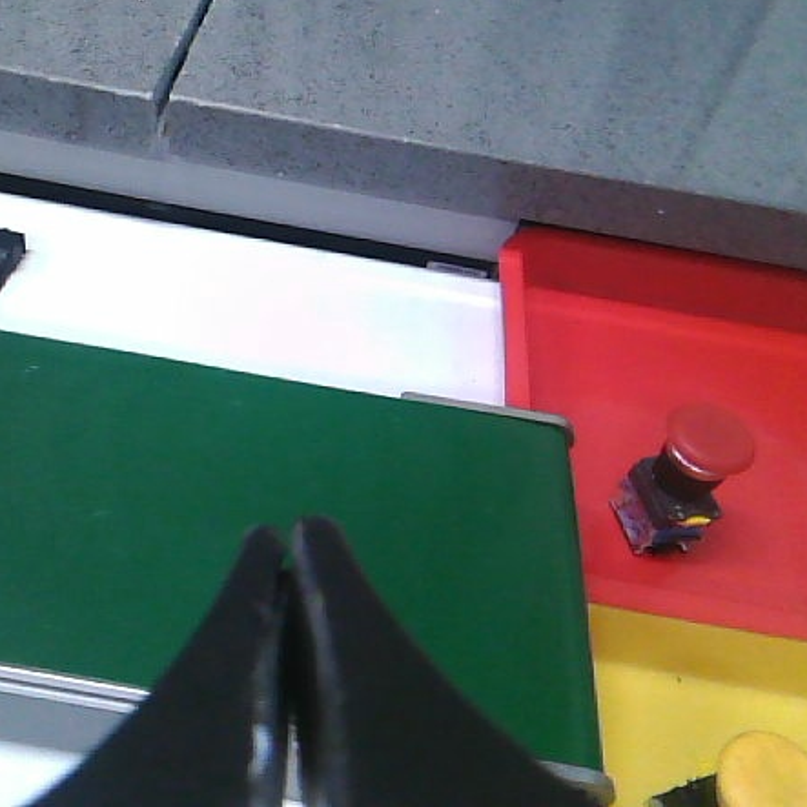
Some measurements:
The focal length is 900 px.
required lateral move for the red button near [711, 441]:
right
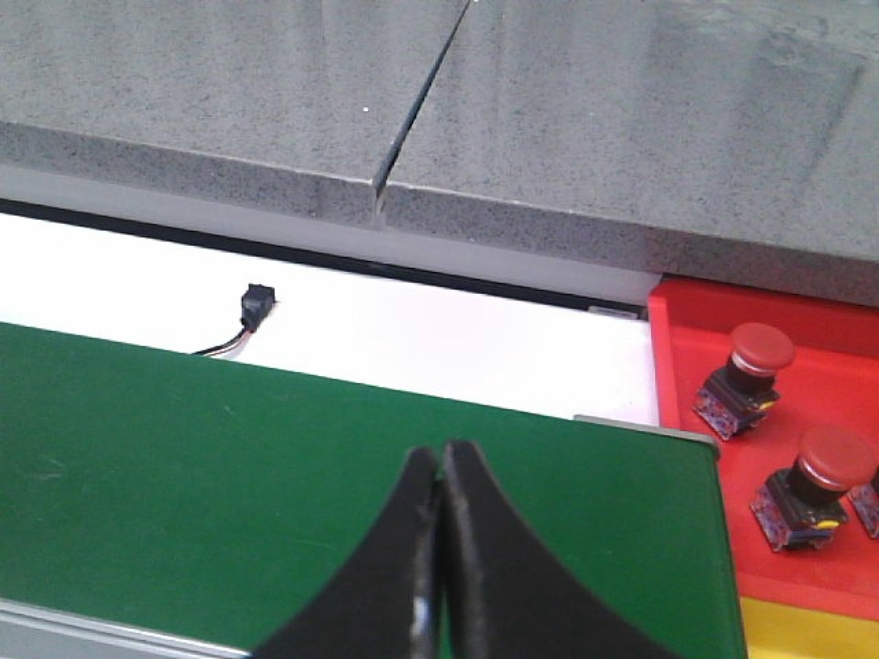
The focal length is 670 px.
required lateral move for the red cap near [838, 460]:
right
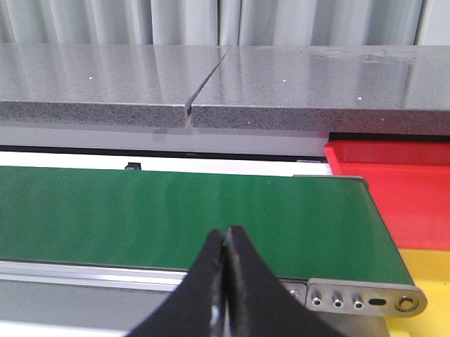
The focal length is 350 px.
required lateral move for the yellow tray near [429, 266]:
right
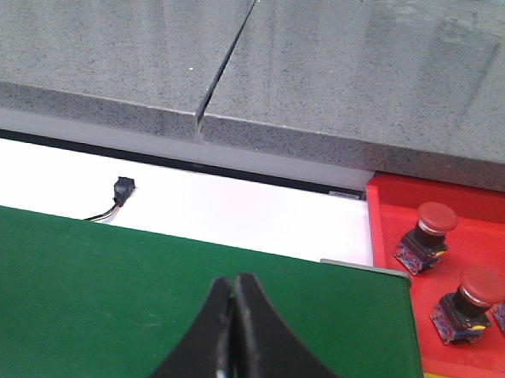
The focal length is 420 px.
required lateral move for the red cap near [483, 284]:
right
